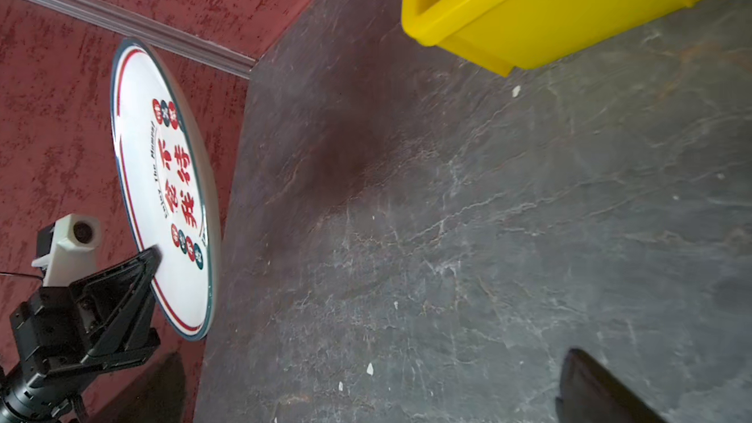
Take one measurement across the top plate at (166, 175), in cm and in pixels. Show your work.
Actual size: about 19.1 cm
Edge pixels: (136, 40), (201, 337)
Apparent size = sqrt((201 - 136)^2 + (337 - 40)^2) = 304 px
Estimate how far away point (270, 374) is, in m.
0.467
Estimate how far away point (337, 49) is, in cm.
50.9
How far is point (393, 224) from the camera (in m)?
0.337
